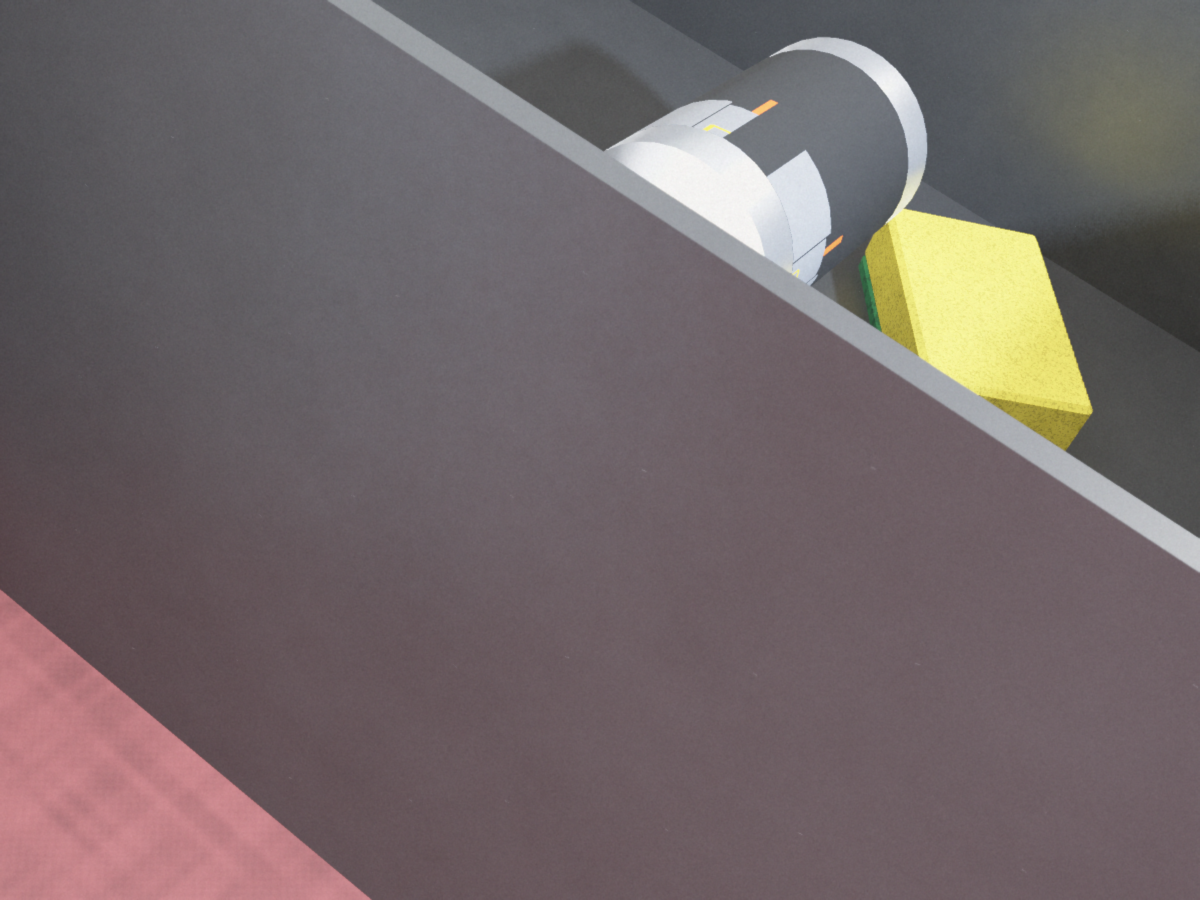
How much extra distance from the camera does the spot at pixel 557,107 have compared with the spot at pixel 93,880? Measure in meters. Approximately 0.254 m.
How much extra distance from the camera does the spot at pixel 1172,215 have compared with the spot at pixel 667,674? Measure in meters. Approximately 0.325 m.
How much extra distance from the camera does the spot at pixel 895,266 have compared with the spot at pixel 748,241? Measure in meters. Approximately 0.143 m.
